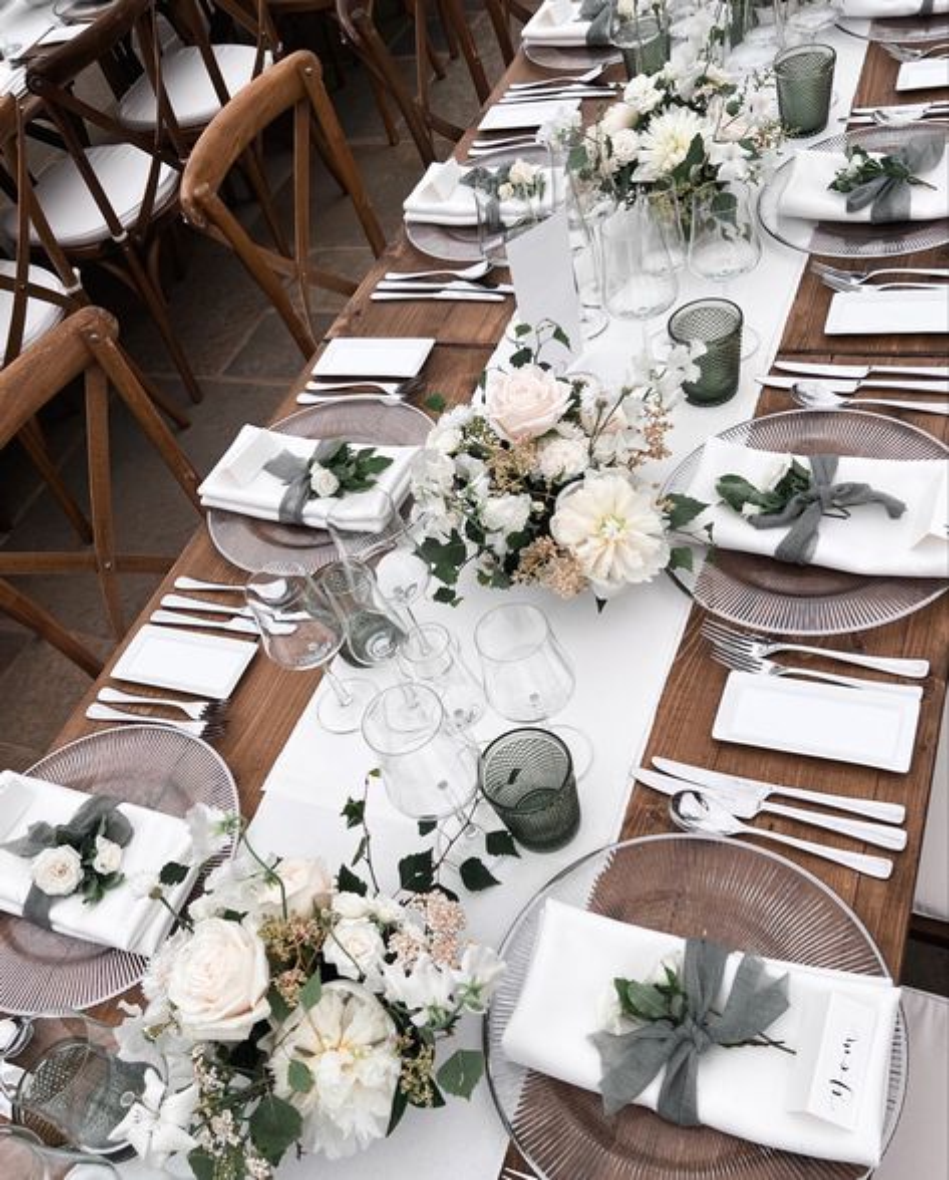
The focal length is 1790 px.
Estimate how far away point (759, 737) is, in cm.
155.2
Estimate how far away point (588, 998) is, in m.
1.422
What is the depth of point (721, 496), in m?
1.705
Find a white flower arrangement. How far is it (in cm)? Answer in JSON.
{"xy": [550, 478], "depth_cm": 163.3}
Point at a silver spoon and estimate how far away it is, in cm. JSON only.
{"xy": [727, 825], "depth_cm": 150.5}
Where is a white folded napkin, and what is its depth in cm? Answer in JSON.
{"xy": [721, 1072], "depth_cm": 136.7}
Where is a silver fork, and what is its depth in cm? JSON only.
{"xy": [771, 647], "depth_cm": 160.7}
